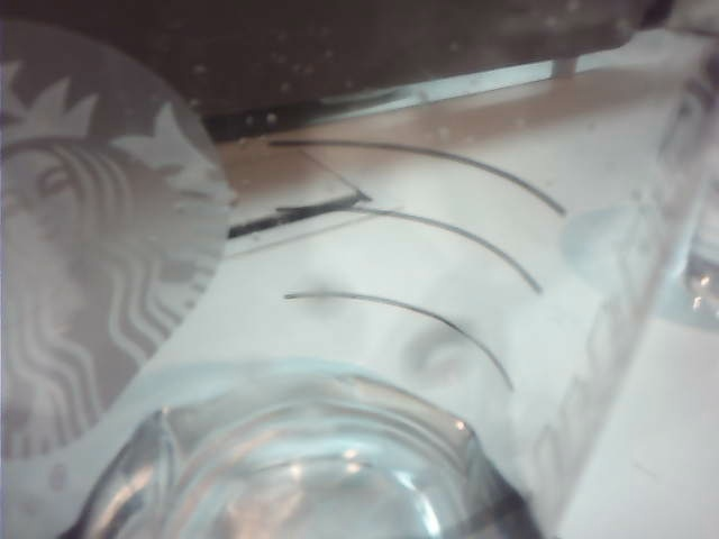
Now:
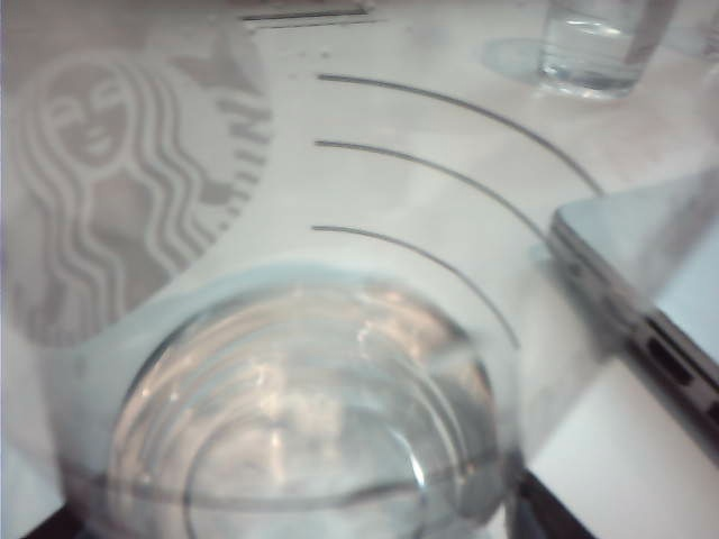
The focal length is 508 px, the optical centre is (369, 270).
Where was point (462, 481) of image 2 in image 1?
moved
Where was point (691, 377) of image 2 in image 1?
out of view
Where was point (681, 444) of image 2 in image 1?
out of view
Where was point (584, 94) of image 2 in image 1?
out of view
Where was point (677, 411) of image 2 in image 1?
out of view
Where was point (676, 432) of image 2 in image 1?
out of view
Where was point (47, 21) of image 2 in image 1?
out of view
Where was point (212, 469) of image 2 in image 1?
out of view
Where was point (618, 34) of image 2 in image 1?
out of view
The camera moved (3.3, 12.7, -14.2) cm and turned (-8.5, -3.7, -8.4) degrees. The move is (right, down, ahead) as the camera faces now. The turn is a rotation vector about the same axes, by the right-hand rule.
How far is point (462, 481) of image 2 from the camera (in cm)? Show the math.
Match in image 1: it moved, so can't triangulate
Depth by eye ~ 12.1 cm
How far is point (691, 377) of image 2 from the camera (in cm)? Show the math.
Match in image 1: out of view, so can't triangulate
Depth by eye ~ 13.0 cm
